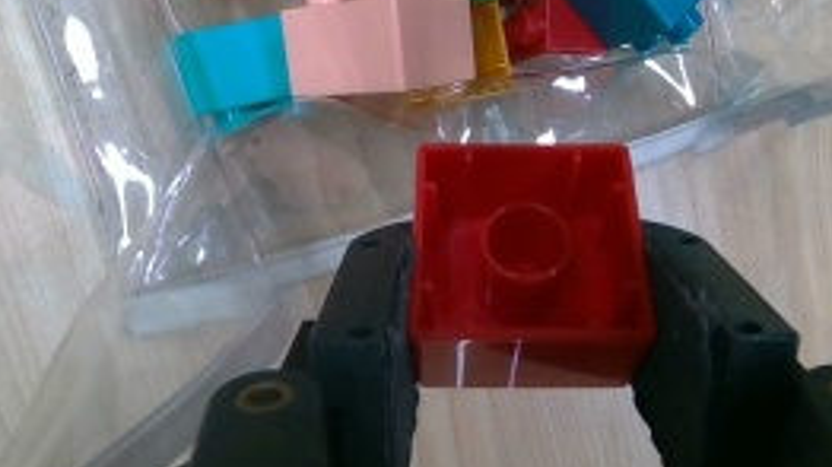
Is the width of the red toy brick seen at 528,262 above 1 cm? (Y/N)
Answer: Y
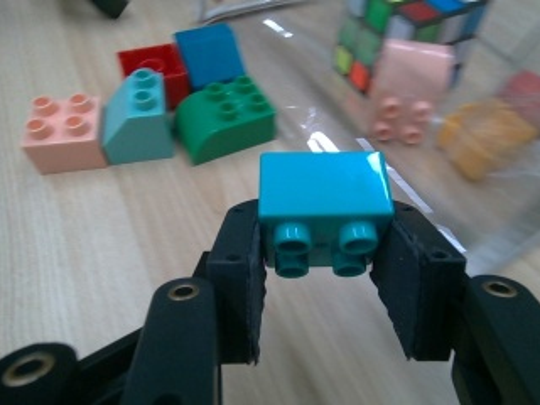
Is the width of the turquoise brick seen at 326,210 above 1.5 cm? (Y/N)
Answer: Y
